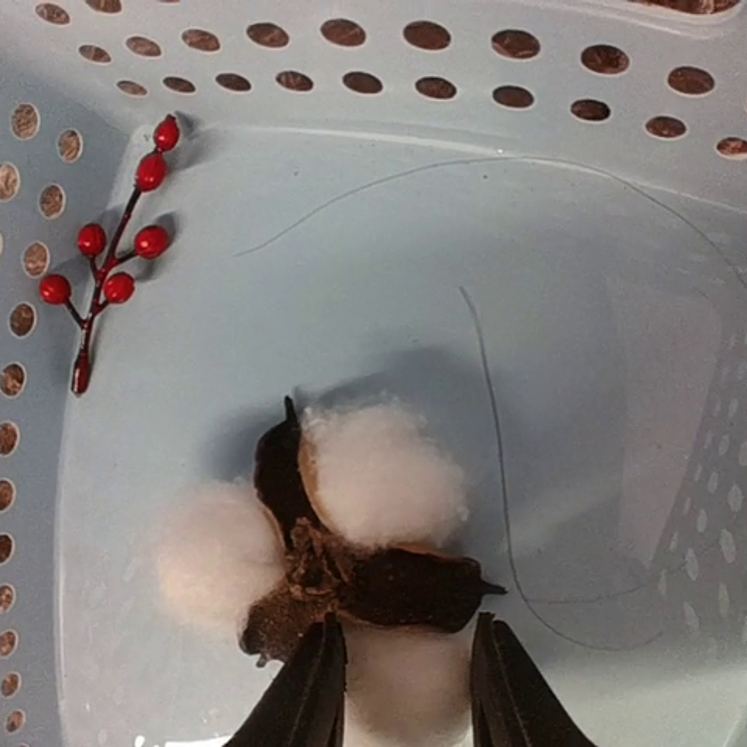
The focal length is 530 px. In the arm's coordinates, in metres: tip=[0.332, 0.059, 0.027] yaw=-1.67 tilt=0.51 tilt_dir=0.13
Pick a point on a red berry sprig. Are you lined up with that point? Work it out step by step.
Red berry sprig: pixel (111, 265)
Where the gripper would land: (409, 645)
Error right in the picture ≈ -0.075 m
Error up in the picture ≈ 0.080 m
Picture right, in the arm's axes = (cos(yaw), sin(yaw)) = (cos(-1.67), sin(-1.67)) = (-0.099, -0.995)
Picture up, in the arm's axes = (-sin(yaw), cos(yaw)) = (0.995, -0.099)
Move = error right · picture right + error up · picture up = -0.075 · (-0.099, -0.995) + 0.080 · (0.995, -0.099) = (0.087, 0.067) m
Target = tip + move = (0.332, 0.059) + (0.087, 0.067) = (0.419, 0.126) m
Distance to move = √(0.087² + 0.067²) = 0.110 m
Lined up (within 0.02 m)? 0.110 ≥ 0.02, so no
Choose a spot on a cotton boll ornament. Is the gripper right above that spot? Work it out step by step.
Cotton boll ornament: pixel (368, 514)
Where the gripper would land: (409, 645)
Error right in the picture ≈ -0.008 m
Error up in the picture ≈ 0.025 m
Picture right, in the arm's axes = (cos(yaw), sin(yaw)) = (cos(-1.67), sin(-1.67)) = (-0.099, -0.995)
Picture up, in the arm's axes = (-sin(yaw), cos(yaw)) = (0.995, -0.099)
Move = error right · picture right + error up · picture up = -0.008 · (-0.099, -0.995) + 0.025 · (0.995, -0.099) = (0.026, 0.005) m
Target = tip + move = (0.332, 0.059) + (0.026, 0.005) = (0.358, 0.064) m
Distance to move = √(0.026² + 0.005²) = 0.026 m
Lined up (within 0.02 m)? 0.026 ≥ 0.02, so no
